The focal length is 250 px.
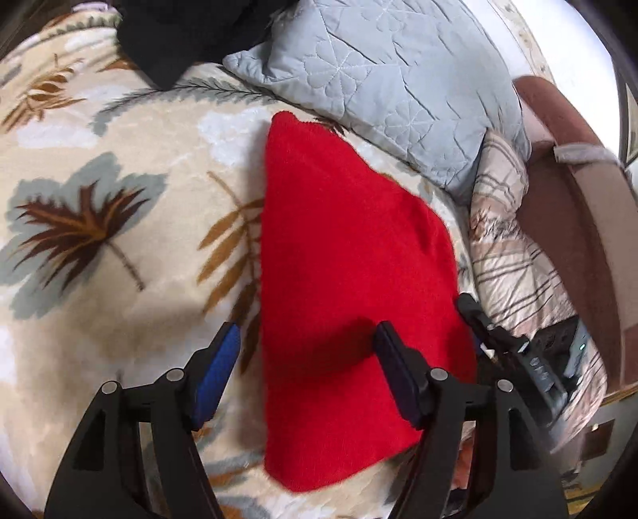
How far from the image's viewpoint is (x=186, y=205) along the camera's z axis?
0.544ft

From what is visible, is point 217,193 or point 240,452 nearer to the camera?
point 240,452

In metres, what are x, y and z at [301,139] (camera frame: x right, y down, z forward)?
(-0.005, -0.104, 0.191)

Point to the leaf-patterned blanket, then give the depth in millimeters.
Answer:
(99, 239), 122 millimeters

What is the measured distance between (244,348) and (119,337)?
0.084 metres

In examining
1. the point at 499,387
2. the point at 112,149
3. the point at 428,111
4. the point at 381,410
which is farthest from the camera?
the point at 428,111

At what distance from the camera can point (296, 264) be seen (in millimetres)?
139

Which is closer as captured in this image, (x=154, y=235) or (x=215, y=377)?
(x=215, y=377)

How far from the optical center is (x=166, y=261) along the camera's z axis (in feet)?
0.478

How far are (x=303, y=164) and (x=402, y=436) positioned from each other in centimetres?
20.4

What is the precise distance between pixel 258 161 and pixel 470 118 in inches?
15.40

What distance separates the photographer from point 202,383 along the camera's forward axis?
7.0cm

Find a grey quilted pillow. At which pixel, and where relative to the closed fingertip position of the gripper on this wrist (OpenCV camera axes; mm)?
(391, 88), offset (114, -266, 125)

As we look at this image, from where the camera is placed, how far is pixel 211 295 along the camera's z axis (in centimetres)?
15.5

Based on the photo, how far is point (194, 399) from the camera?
0.209 feet

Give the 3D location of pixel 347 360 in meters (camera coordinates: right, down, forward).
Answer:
(0.021, 0.052, 0.119)

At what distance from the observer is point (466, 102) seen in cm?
29.4

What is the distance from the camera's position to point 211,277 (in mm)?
159

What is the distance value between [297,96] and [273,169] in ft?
0.523
